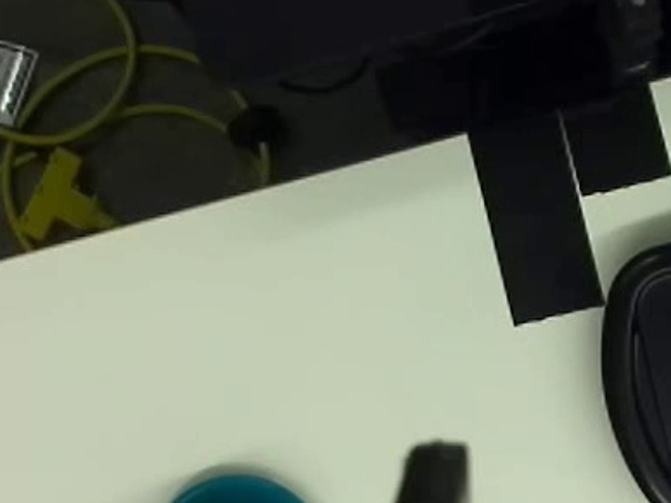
Question: If I drew a straight line from the point at <445, 187> to the point at <588, 94>, how long would it be in cm? Round it.
Answer: ~9 cm

Question: If I'm looking through this camera, how far away is the point at <135, 25> in cm? Round it.
Answer: ~158 cm

Question: In terms of distance to the camera, which is greater: the point at <16, 234> or the point at <445, 187>?
Answer: the point at <16, 234>

